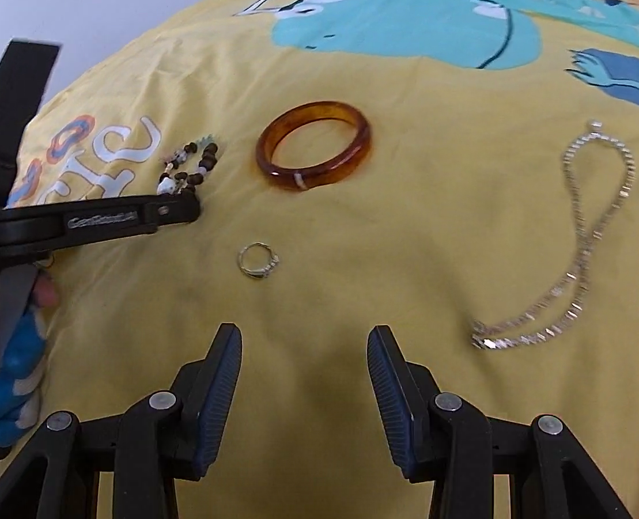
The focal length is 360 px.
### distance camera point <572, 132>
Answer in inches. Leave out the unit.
7.0

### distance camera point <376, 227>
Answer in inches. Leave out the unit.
6.8

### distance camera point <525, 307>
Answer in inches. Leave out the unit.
5.2

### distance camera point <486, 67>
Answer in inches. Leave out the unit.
9.2

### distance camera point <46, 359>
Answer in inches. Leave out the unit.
6.4

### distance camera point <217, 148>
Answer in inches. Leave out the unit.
9.7

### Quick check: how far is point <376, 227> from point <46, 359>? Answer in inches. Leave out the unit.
8.2

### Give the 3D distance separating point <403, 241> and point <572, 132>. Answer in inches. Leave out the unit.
5.7

